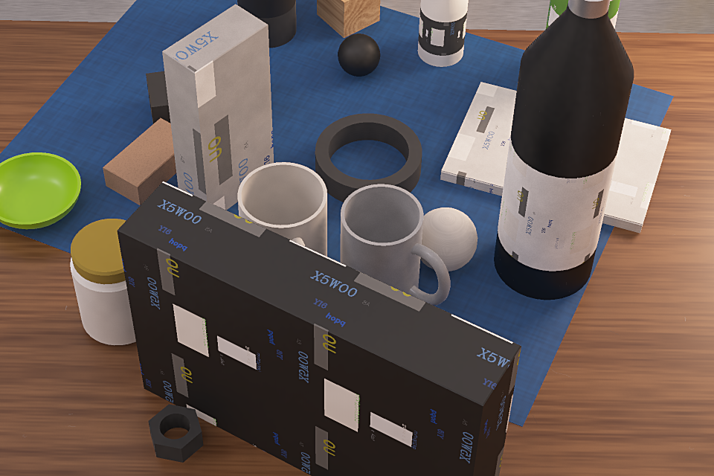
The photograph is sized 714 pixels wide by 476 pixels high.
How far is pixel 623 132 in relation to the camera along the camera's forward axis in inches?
53.59

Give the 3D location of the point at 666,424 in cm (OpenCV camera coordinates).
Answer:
(25.3, 15.3, 115.5)

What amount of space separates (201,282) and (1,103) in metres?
0.483

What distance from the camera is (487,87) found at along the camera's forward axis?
140.0cm

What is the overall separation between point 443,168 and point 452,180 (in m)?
0.014

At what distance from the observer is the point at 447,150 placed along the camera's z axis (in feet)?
4.453

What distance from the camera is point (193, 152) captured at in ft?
4.047

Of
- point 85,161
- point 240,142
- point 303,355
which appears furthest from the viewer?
point 85,161

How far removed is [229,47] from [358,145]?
227 mm

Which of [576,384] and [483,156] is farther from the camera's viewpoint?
[483,156]

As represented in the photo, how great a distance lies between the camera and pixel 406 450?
3.323ft

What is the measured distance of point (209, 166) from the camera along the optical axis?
48.86 inches

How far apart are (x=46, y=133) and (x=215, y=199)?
0.204 m

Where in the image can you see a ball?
(449, 236)

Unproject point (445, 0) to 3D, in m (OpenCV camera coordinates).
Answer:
(0.087, -0.233, 1.379)

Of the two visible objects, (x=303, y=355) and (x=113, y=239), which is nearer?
(x=303, y=355)

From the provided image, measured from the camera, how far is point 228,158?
1257mm

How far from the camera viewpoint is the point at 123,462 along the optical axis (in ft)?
3.682
